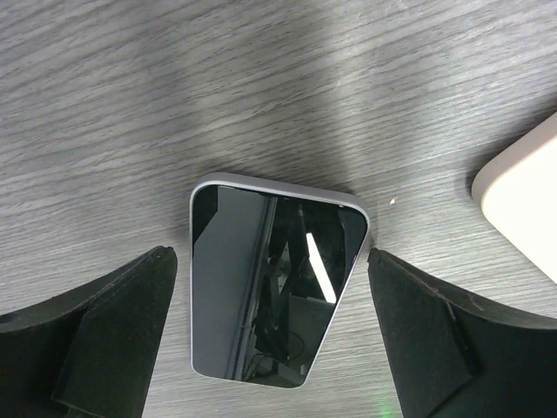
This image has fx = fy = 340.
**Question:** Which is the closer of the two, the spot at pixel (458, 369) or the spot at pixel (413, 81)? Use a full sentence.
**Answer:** For the spot at pixel (458, 369) versus the spot at pixel (413, 81), closer to the camera is the spot at pixel (458, 369).

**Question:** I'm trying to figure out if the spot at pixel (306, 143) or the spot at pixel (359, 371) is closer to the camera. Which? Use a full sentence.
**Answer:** Of the spot at pixel (306, 143) and the spot at pixel (359, 371), the lower depth value goes to the spot at pixel (306, 143).

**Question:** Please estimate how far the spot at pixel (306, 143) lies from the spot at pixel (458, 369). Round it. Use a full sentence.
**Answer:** distance from the spot at pixel (306, 143) to the spot at pixel (458, 369) is roughly 8 cm

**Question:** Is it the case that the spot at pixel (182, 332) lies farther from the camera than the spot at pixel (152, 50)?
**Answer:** yes

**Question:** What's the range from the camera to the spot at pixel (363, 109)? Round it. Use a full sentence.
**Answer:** The image puts the spot at pixel (363, 109) at a depth of 12 cm.

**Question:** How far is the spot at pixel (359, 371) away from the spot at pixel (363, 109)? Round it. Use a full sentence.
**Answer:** The spot at pixel (359, 371) and the spot at pixel (363, 109) sit about 17 cm from each other.

